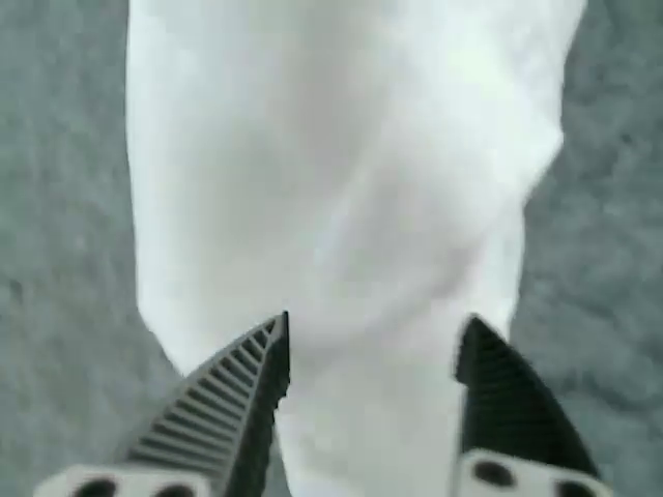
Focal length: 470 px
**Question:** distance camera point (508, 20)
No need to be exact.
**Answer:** 5 inches

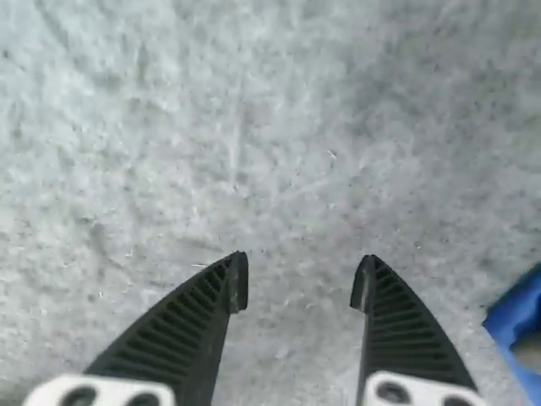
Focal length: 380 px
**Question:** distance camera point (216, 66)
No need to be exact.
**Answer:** 6 inches

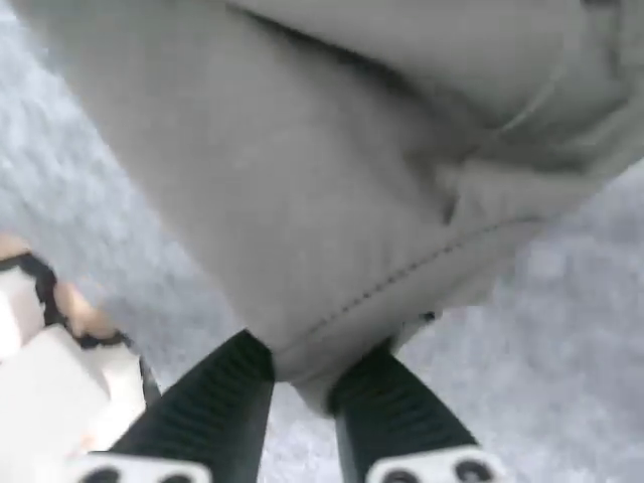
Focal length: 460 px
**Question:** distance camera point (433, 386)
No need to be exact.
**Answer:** 7 inches

